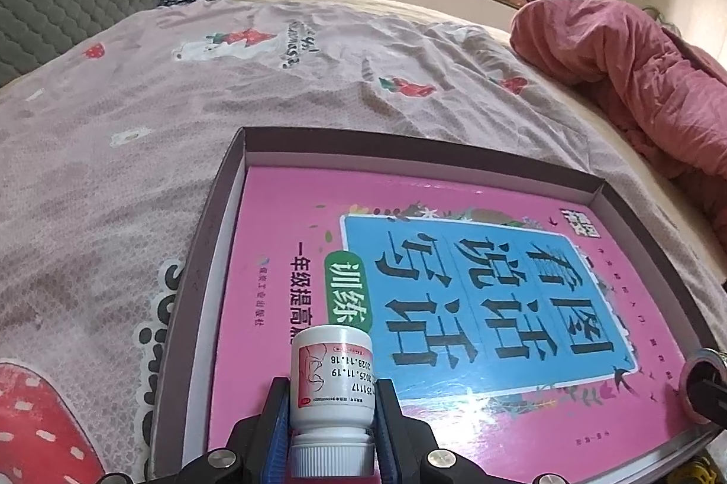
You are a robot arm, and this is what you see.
Operator: If the camera may only move in a straight line, which of the white medicine bottle seen at column 332, row 383 or the pink workbook is the longer trip to bump?
Robot: The pink workbook.
Operator: If the white medicine bottle seen at column 332, row 383 and the pink workbook were swept rightward together in the camera's view, which of the white medicine bottle seen at column 332, row 383 or the pink workbook would be at the back, liable to be bumped from behind?
Robot: The white medicine bottle.
Operator: Which direction, left or right in the image, do you nudge the white medicine bottle seen at column 332, row 383 to move it nearer the pink workbook?
Robot: Right.
Operator: If the camera moved only as far as the white medicine bottle seen at column 332, row 383 is away, would it still fall short of the pink workbook?
Robot: Yes.
